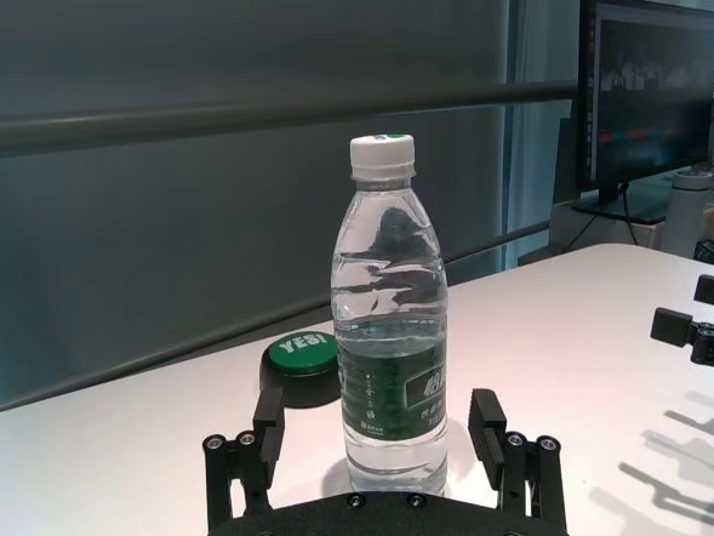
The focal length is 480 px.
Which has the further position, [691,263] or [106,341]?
[106,341]

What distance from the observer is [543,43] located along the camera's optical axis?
1.399 meters

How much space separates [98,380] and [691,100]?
1.399m

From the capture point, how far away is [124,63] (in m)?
0.796

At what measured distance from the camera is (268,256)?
1.047 meters

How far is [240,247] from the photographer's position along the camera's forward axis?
39.54 inches

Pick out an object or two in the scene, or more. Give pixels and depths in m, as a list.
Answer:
- green-topped button (304, 353): 0.415 m

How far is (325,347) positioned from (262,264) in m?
0.652

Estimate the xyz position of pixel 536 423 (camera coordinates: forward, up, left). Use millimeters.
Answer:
(370, -122, -141)

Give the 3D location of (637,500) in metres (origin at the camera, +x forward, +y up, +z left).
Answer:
(0.297, -0.147, -0.177)

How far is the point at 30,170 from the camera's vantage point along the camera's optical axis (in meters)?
0.757

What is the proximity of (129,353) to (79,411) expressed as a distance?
21.82 inches

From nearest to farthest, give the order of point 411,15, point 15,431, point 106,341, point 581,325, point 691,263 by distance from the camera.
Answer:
point 15,431 → point 581,325 → point 691,263 → point 106,341 → point 411,15

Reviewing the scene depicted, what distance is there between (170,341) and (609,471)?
85.5cm

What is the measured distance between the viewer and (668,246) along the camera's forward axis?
1.032m

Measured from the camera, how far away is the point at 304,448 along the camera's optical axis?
358 mm

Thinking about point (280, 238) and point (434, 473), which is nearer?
point (434, 473)

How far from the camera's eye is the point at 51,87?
2.448ft
